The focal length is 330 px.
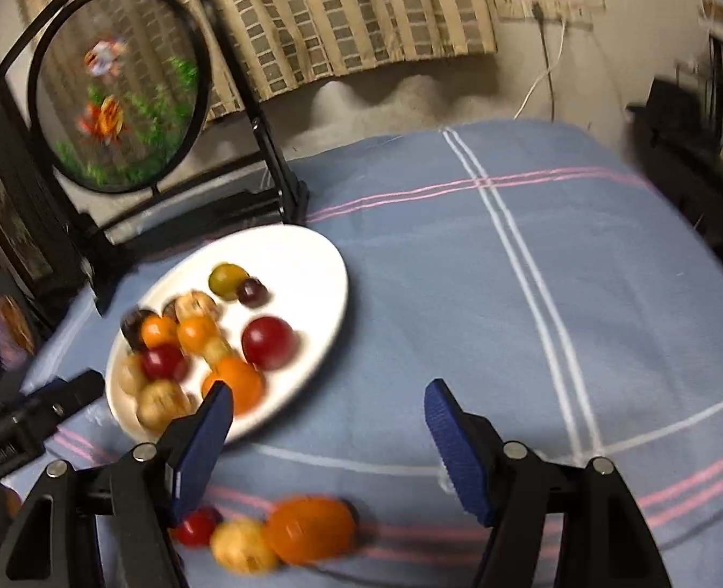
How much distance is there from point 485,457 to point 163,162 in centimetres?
43.4

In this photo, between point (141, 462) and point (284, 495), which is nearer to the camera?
point (141, 462)

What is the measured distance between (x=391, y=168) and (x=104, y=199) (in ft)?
4.378

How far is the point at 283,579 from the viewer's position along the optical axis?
0.442 feet

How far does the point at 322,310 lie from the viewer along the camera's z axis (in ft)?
0.865

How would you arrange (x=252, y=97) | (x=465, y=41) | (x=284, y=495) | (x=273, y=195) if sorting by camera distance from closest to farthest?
(x=284, y=495) → (x=252, y=97) → (x=273, y=195) → (x=465, y=41)

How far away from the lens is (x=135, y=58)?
234 mm

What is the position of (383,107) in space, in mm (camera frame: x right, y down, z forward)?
(74, -552, 872)

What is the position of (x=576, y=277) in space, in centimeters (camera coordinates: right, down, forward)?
(16.9, -1.3, 21.9)

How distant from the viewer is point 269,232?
343 mm

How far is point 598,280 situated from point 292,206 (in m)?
0.325

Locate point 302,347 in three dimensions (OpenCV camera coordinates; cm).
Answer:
(-4.5, 4.1, 24.7)

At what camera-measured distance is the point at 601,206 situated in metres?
0.260

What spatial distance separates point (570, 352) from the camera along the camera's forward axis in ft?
0.607

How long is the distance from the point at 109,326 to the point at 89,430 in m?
0.174

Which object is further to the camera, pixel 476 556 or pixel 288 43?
pixel 288 43

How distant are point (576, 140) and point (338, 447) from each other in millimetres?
489

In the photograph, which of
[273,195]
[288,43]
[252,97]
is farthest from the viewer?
[288,43]

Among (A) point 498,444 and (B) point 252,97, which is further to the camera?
(B) point 252,97

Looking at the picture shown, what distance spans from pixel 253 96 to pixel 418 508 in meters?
0.392

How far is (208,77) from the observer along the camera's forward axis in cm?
27.3

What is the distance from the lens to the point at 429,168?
0.384m

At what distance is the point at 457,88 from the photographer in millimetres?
803
